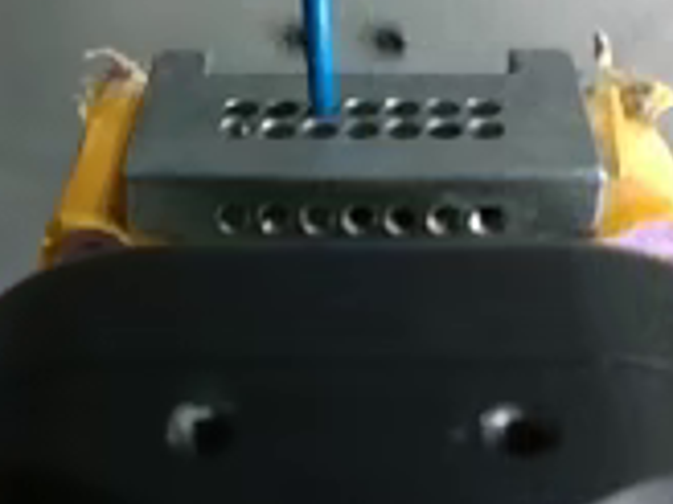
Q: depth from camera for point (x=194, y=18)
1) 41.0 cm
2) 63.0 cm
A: 1)
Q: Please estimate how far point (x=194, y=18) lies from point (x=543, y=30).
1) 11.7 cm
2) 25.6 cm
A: 1)
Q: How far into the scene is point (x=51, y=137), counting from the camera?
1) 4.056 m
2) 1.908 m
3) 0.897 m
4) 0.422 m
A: 4)
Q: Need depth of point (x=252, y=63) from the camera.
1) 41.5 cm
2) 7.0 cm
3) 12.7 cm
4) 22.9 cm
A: 1)
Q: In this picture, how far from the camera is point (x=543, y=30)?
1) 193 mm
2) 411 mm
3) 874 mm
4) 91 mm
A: 2)
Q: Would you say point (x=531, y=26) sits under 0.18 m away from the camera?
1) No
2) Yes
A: 1)
